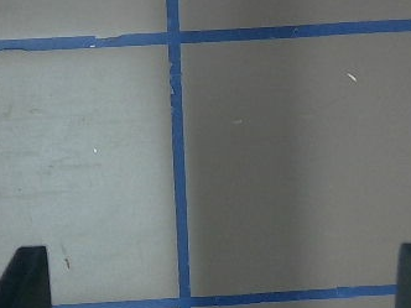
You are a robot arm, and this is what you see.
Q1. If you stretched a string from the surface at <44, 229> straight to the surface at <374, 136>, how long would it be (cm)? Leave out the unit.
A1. 29.7

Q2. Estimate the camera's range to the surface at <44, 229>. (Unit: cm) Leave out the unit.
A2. 50.5

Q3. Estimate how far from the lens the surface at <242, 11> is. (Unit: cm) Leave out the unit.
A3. 46.5

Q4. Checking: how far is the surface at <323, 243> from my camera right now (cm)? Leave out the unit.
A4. 52.6

